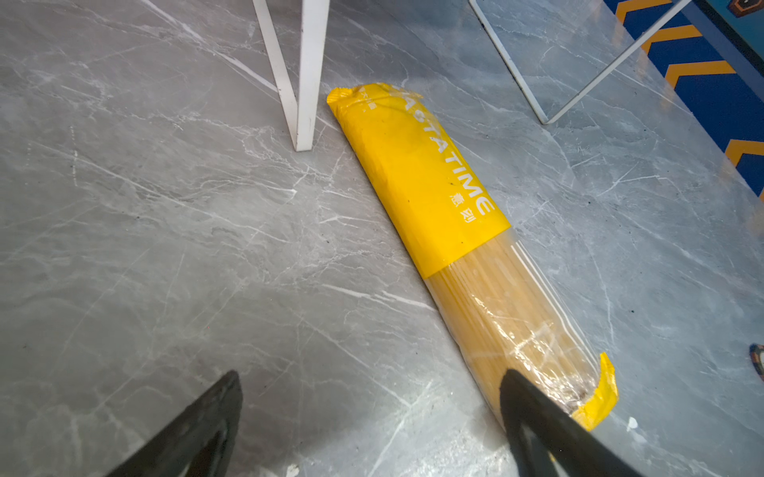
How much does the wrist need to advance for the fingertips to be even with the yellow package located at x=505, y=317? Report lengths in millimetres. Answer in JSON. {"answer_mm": 66}
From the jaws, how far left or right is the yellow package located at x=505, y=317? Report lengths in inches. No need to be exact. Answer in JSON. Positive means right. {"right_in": 3}
